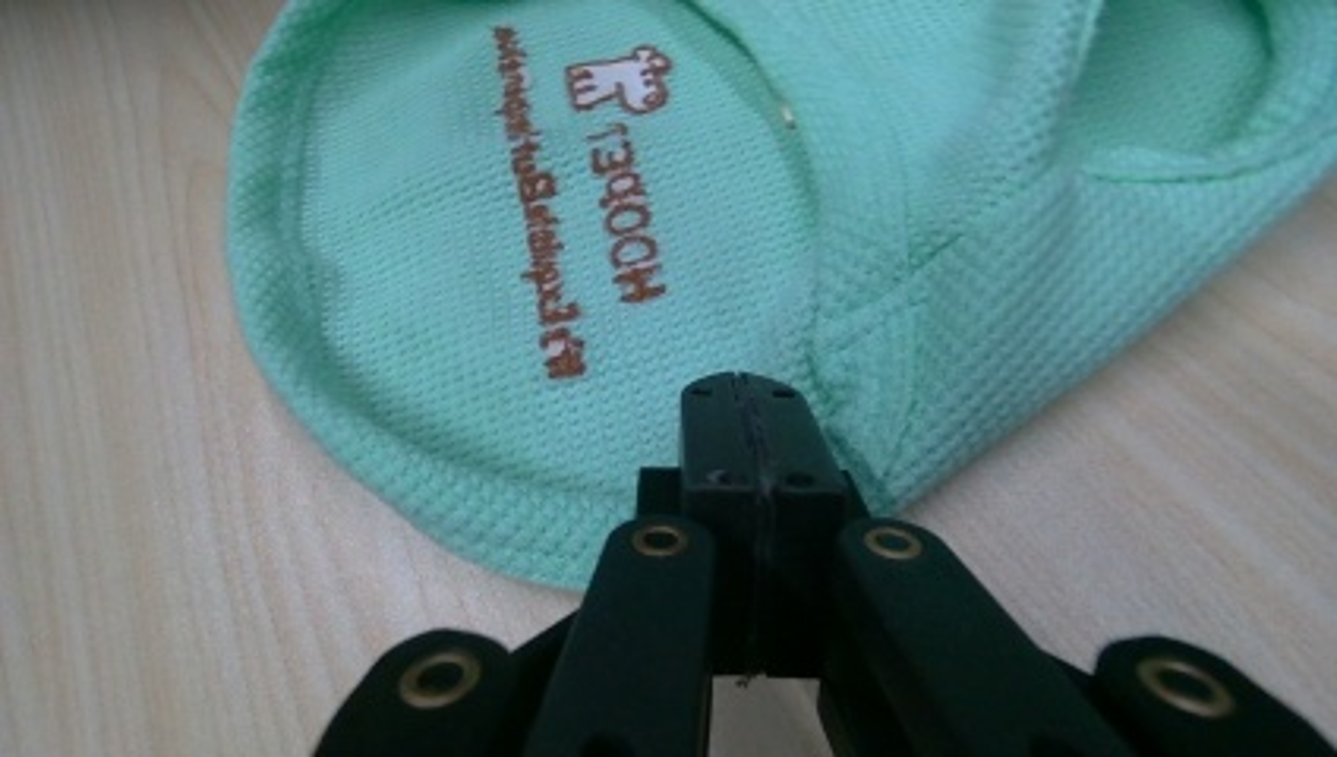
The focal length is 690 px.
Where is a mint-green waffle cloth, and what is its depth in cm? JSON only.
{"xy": [588, 200], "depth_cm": 13.0}
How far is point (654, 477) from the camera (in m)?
0.09
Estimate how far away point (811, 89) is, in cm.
12.8
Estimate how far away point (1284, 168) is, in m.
0.10
